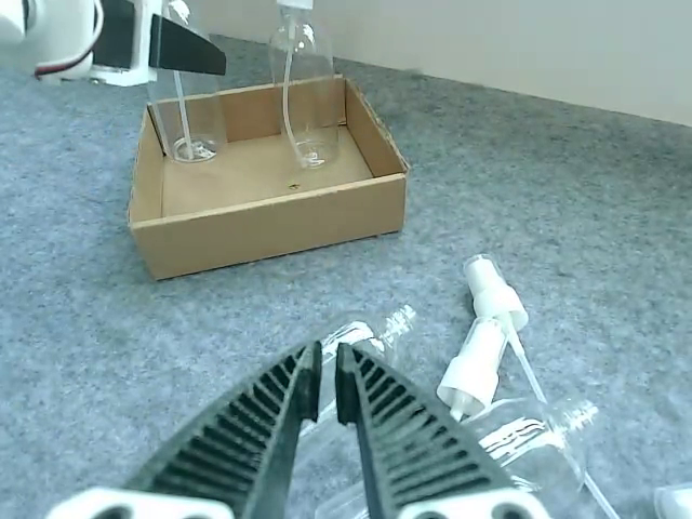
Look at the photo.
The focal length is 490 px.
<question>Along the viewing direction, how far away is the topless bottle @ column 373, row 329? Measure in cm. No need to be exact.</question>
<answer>23</answer>
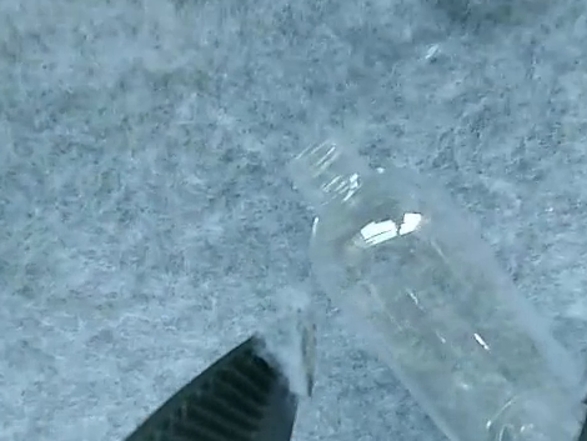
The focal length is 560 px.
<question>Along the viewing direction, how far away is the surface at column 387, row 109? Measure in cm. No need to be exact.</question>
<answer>16</answer>
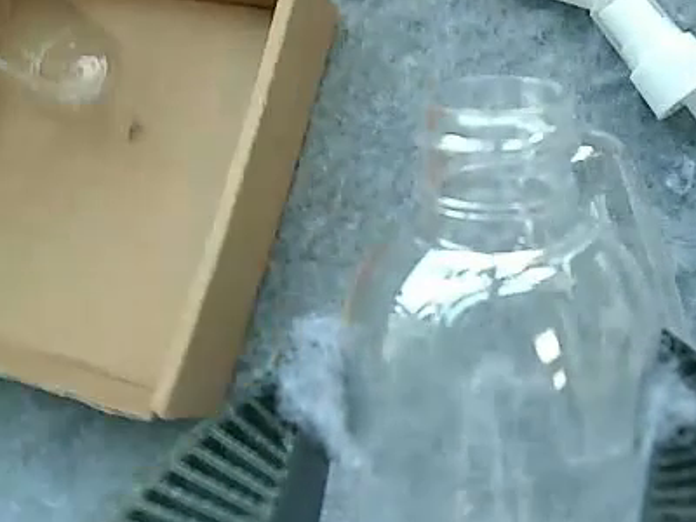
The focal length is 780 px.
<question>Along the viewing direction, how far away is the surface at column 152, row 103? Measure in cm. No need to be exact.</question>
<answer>31</answer>
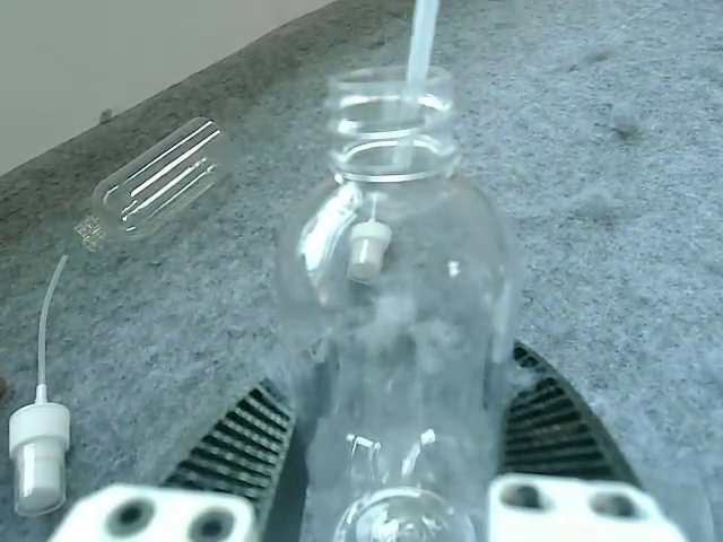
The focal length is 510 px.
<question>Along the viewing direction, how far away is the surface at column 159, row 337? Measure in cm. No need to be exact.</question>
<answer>27</answer>
